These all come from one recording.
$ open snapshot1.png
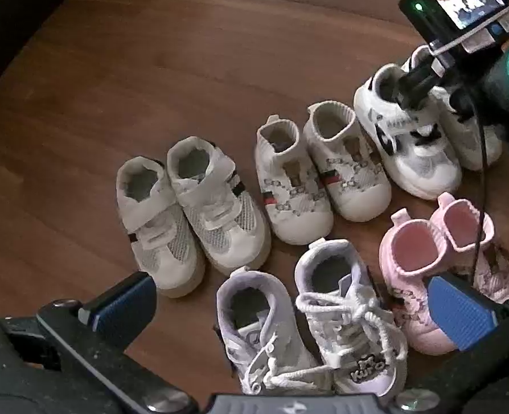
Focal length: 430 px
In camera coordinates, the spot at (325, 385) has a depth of thirty-five centimetres.
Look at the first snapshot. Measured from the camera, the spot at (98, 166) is fifty-four centimetres away.
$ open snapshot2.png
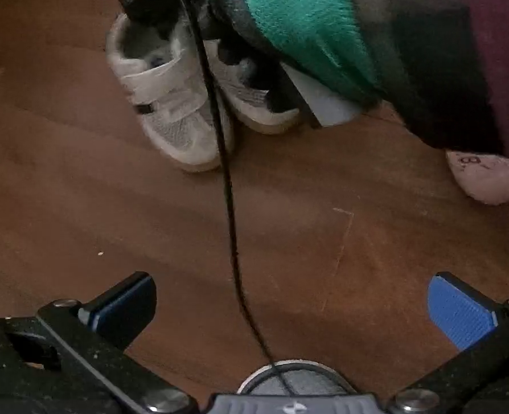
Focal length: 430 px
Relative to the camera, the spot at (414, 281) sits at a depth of thirty-five centimetres.
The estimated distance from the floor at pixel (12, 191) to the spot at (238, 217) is twenty-six centimetres.
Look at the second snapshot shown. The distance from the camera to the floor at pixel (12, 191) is forty-two centimetres.
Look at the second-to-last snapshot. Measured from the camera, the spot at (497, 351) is seven centimetres away.
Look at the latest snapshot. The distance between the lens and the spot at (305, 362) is thirty-five centimetres.
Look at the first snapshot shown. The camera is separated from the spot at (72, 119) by fifty-eight centimetres.
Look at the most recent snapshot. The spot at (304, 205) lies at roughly thirty-eight centimetres from the camera.
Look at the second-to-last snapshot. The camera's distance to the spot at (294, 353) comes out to thirty-five centimetres.
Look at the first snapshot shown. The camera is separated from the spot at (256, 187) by forty-eight centimetres.
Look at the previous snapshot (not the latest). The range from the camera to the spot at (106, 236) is fifty centimetres.
